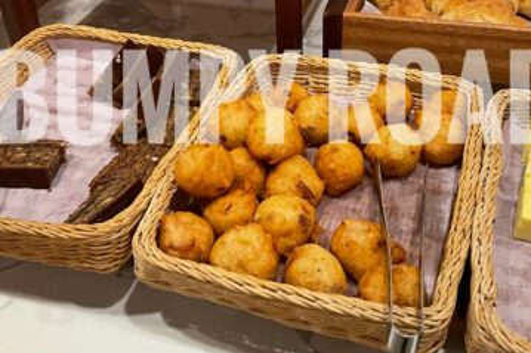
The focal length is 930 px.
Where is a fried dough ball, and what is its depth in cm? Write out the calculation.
Location: (361, 247)
Edge pixels: (332, 238), (406, 257)
Size in the image = sqrt((406 - 332)^2 + (257 - 238)^2) = 76 px
Physical size: about 6.7 cm
Distance = focal length * physical size / size in the image = 930 * 6.7 / 76 = 82.0 cm
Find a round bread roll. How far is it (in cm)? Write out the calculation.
Location: (246, 251)
Edge pixels: (213, 245), (278, 259)
Size in the image = sqrt((278 - 213)^2 + (259 - 245)^2) = 66 px
Physical size: about 5.7 cm
Distance = focal length * physical size / size in the image = 930 * 5.7 / 66 = 80.3 cm
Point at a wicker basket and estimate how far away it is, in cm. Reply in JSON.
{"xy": [0, 229], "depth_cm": 82.7}
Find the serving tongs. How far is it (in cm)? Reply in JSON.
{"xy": [397, 333], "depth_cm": 72.3}
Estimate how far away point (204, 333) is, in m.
0.855
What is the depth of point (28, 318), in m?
0.874
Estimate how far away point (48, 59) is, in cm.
111.3
